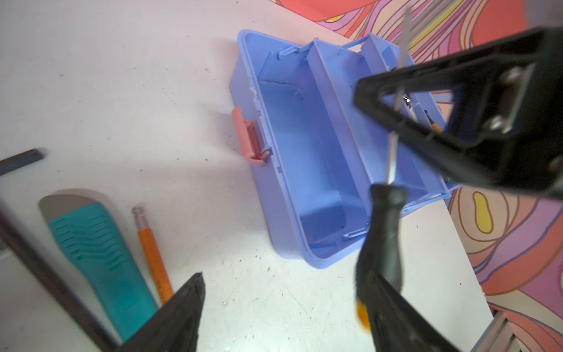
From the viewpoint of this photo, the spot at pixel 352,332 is 10 inches away.
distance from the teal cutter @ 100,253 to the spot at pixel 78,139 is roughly 4 inches
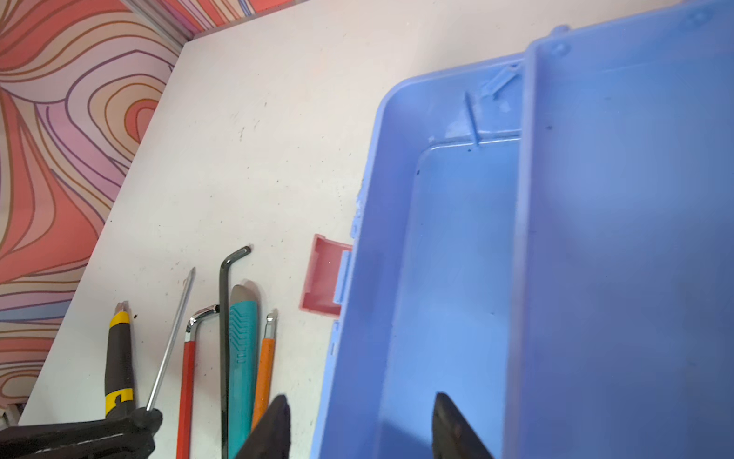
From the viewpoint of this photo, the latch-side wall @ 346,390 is 7 inches away.
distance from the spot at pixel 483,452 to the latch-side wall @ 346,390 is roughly 5 inches
